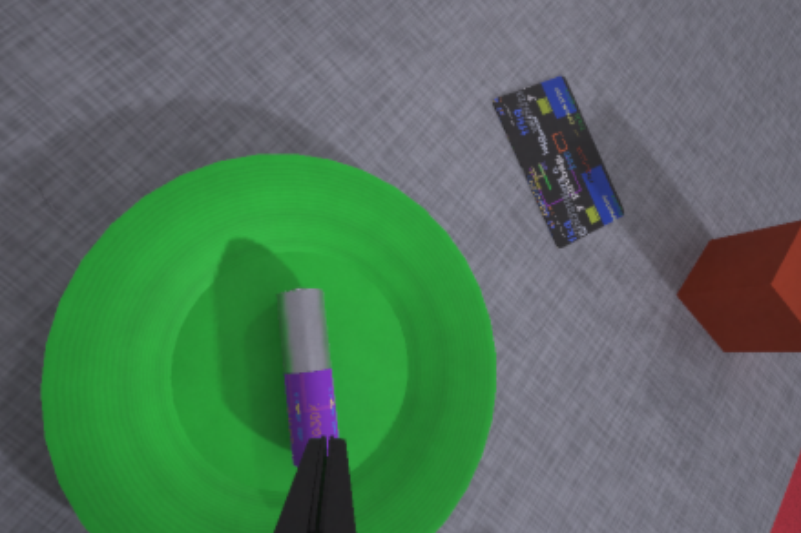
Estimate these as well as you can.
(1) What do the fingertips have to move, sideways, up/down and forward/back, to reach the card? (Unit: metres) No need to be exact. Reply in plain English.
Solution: Approximately 0.11 meters to the right, 0.03 meters up and 0.17 meters forward.
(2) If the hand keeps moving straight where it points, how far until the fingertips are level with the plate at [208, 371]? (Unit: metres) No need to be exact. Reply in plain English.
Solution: 0.05 meters along the approach axis.
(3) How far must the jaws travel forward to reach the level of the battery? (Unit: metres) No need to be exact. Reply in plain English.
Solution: Still 0.05 meters.
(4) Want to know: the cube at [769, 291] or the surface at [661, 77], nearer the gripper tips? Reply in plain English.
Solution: The closer one is the cube at [769, 291].
